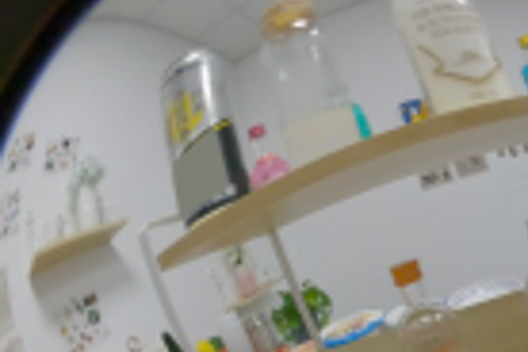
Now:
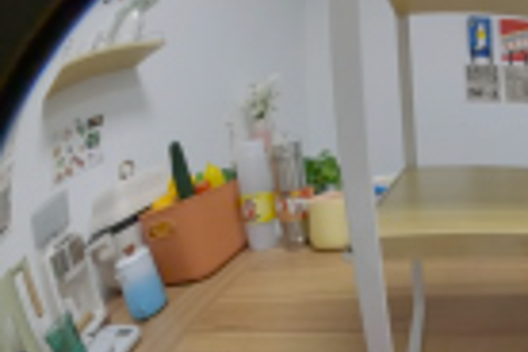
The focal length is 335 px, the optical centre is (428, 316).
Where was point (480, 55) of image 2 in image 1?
hidden
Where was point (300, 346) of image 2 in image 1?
out of view
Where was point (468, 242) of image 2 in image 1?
out of view
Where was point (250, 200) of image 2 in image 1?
out of view
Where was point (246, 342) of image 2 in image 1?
out of view
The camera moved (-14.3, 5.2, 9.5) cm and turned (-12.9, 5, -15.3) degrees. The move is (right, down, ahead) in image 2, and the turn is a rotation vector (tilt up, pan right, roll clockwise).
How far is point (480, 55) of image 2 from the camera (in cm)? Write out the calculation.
Same point in image 1: hidden, so can't triangulate
Depth ≈ 139.6 cm
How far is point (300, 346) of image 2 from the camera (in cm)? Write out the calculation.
Same point in image 1: out of view, so can't triangulate
Depth ≈ 32.9 cm
